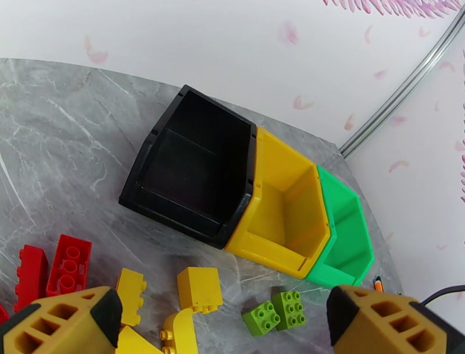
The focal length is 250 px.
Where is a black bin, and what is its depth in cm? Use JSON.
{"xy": [189, 181], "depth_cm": 32.2}
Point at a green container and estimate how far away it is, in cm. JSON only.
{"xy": [344, 262], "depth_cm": 35.8}
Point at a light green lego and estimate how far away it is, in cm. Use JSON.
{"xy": [288, 305], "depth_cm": 25.7}
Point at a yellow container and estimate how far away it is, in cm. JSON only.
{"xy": [281, 233], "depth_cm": 35.4}
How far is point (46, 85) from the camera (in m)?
0.278
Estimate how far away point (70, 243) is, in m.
0.176
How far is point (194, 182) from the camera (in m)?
0.326
